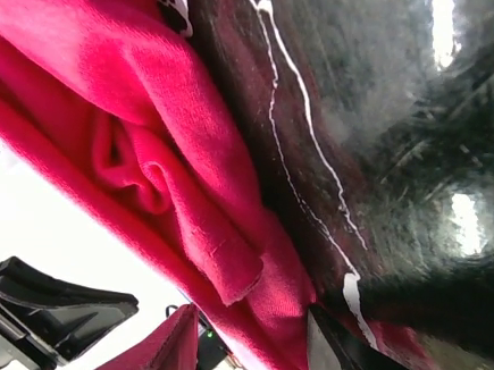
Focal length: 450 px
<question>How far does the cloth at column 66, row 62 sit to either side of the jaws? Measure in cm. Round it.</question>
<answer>4 cm left</answer>
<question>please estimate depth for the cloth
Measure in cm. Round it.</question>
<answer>roughly 9 cm</answer>
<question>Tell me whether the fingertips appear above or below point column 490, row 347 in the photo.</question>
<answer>above</answer>
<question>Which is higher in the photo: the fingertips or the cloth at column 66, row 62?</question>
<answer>the cloth at column 66, row 62</answer>
